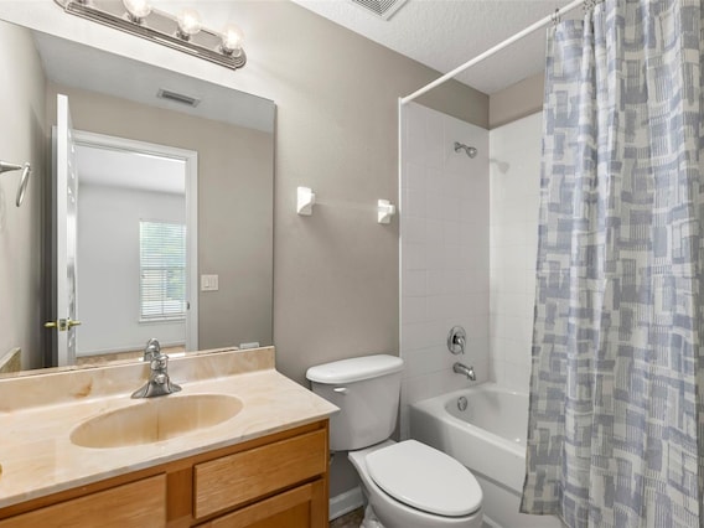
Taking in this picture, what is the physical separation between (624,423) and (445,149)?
170cm

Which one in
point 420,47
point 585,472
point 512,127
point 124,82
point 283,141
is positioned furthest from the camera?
point 512,127

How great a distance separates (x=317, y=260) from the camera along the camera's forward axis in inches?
70.9

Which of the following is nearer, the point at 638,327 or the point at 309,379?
the point at 638,327

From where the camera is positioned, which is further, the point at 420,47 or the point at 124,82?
the point at 420,47

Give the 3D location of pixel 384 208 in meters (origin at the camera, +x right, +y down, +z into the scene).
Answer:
(0.18, -0.29, 1.99)

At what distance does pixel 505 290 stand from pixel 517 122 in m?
1.09

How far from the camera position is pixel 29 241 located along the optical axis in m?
1.23

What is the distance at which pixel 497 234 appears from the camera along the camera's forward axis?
252cm

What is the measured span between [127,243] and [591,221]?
159 cm

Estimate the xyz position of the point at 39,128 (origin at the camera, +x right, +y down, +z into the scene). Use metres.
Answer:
(-0.98, -0.43, 1.24)

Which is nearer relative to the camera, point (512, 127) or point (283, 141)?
point (283, 141)

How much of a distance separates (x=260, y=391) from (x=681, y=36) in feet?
5.40

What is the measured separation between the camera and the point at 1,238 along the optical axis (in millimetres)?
1162

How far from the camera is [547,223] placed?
4.29 feet

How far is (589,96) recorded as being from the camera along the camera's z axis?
121 cm

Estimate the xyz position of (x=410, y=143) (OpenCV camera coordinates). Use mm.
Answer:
(336, -684, 2140)

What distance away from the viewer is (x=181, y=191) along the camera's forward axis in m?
1.50

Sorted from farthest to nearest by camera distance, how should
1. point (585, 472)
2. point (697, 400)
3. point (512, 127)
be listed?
point (512, 127), point (585, 472), point (697, 400)

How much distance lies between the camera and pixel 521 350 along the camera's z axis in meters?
2.34

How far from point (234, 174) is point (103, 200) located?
1.54 ft

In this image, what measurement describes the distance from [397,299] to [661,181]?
1.28 m

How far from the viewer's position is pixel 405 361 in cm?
211
